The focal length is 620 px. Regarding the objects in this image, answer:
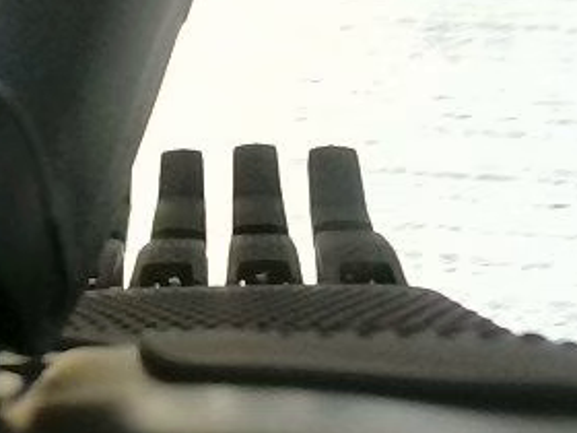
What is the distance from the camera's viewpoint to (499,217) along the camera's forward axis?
1.843ft

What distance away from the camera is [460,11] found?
53.6 centimetres

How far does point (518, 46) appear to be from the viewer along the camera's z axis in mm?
541

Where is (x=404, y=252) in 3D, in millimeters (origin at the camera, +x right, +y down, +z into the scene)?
(95, 28, 567)

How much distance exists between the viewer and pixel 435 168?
556 mm

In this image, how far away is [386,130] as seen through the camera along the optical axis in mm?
552

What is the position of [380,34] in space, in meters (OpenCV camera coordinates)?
(0.077, -0.155, 0.539)

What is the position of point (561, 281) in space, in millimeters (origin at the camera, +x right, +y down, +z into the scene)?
(213, 48, 569)

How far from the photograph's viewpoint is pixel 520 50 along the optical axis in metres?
0.541

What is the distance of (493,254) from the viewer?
0.566 meters

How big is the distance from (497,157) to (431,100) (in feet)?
0.228

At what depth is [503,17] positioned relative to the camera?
538 mm

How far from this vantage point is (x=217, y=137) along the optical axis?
0.555 meters

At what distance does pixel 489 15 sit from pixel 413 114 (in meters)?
0.099

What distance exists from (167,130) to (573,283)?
0.354m
